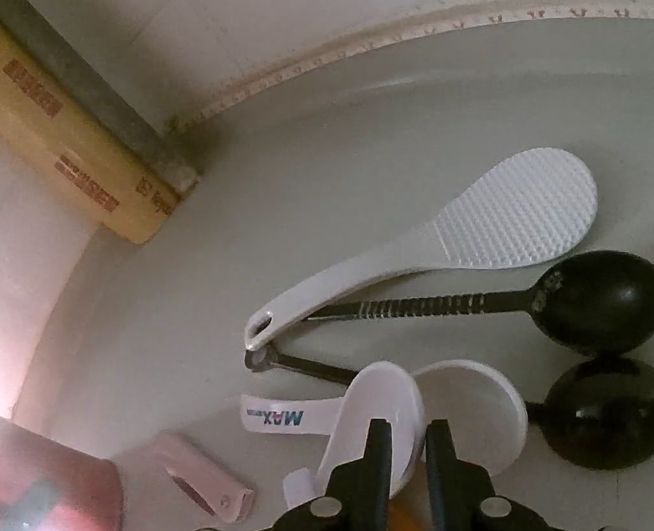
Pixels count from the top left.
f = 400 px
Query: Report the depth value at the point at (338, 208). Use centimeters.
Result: 25.8 cm
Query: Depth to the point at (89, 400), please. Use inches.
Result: 13.2 in
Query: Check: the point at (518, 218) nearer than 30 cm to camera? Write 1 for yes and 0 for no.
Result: 1
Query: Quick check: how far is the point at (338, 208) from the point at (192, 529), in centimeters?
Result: 21.9 cm
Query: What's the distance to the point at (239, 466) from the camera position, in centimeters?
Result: 19.0 cm
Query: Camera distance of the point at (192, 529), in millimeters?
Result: 184 mm
